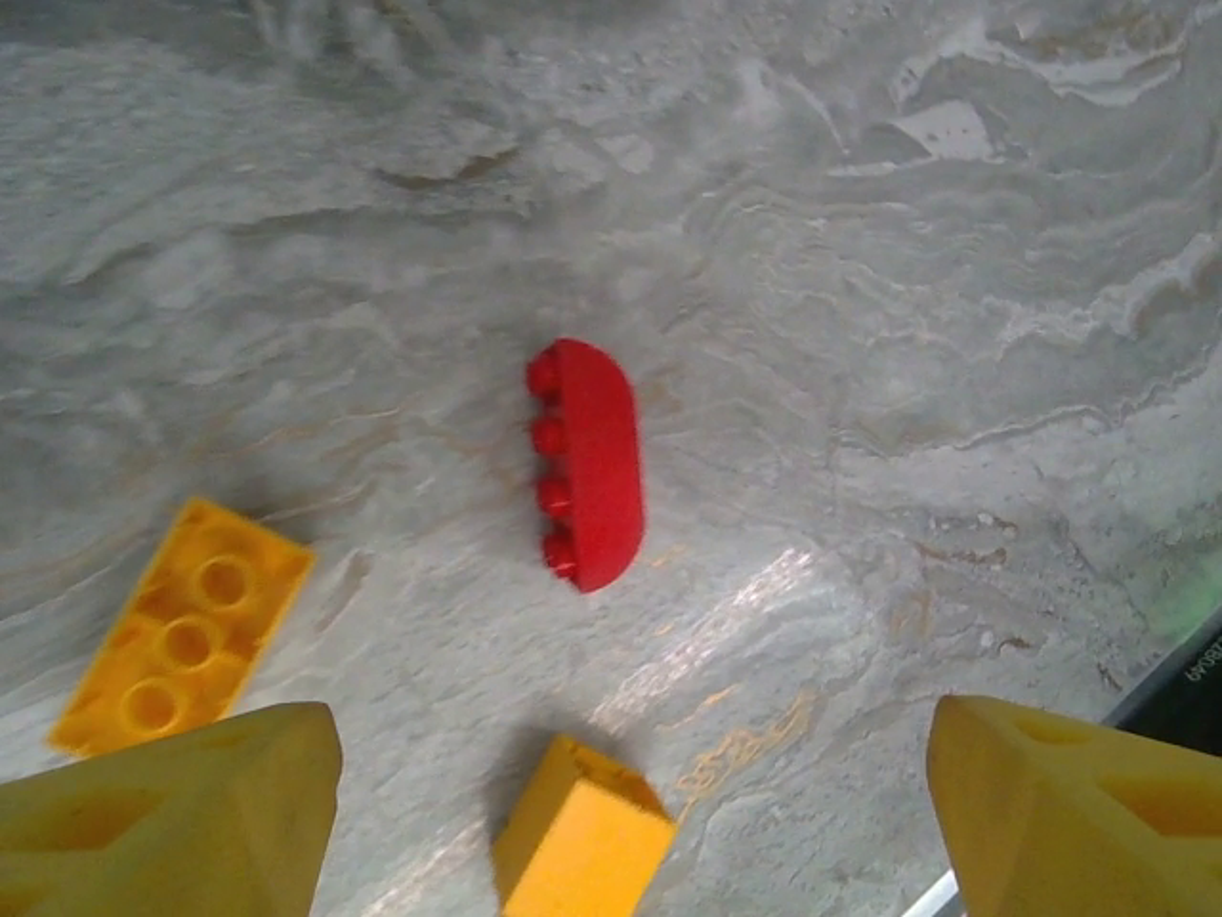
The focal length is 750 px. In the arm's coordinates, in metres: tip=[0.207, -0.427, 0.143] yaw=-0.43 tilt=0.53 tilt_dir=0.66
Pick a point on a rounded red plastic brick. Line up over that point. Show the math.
Rounded red plastic brick: pixel (589, 465)
Going straight down, the gripper lands at: (517, 593)
Gap right in the image ≈ 0.014 m
Gap up in the image ≈ 0.036 m
Image right, in the arm's axes = (cos(yaw), sin(yaw)) = (cos(-0.43), sin(-0.43)) = (0.909, -0.417)
Image up, in the arm's axes = (-sin(yaw), cos(yaw)) = (0.417, 0.909)
Move = gap right * image right + gap up * image up = 0.014 * (0.909, -0.417) + 0.036 * (0.417, 0.909) = (0.028, 0.027) m
New position = tip + move = (0.207, -0.427) + (0.028, 0.027) = (0.235, -0.400) m
Distance to move = sqrt(0.028^2 + 0.027^2) = 0.039 m
Lined up before moving (within 0.02 m)? 0.039 >= 0.02, so no
